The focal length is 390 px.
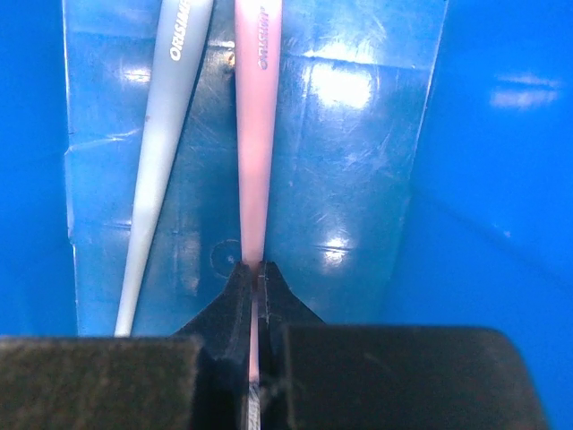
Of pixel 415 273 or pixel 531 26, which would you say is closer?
pixel 531 26

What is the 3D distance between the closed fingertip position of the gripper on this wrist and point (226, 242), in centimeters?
1.0

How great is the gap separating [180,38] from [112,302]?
0.346ft

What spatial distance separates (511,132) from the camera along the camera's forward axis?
9.0cm

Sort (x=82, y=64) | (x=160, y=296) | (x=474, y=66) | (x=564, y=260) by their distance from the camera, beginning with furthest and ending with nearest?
(x=160, y=296) > (x=82, y=64) > (x=474, y=66) > (x=564, y=260)

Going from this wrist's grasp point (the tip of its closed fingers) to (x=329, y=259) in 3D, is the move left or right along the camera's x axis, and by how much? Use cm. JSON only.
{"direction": "right", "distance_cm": 3.4}

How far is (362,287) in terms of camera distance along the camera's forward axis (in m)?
0.157

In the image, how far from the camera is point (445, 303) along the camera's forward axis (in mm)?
112

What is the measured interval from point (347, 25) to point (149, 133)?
75 millimetres

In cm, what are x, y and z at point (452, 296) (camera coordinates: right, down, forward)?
(4.5, 2.2, 10.9)

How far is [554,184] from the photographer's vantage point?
7.6cm

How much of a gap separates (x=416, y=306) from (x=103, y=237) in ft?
0.385

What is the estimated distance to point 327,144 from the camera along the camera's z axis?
0.139 metres

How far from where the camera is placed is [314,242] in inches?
5.92

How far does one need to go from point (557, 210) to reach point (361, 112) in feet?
0.245

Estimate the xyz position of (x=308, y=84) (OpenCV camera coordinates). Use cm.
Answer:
(0.7, -4.4, 13.3)

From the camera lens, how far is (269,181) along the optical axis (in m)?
0.135

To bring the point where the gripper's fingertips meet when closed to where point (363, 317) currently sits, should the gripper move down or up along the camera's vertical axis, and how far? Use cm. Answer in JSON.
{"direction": "down", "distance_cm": 2.3}

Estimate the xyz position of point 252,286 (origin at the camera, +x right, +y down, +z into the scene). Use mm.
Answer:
(-11, 24, 129)

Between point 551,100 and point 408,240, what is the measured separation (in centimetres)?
7.1

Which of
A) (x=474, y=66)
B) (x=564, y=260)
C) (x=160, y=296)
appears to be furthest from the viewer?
(x=160, y=296)

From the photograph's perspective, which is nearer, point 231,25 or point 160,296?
point 231,25

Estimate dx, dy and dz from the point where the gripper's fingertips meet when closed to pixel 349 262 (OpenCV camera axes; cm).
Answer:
(4.2, -0.1, 0.5)

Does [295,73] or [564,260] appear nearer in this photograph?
[564,260]

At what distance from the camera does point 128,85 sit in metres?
0.131

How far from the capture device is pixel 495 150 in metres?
0.095

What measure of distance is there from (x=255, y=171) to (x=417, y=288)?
6.7 cm
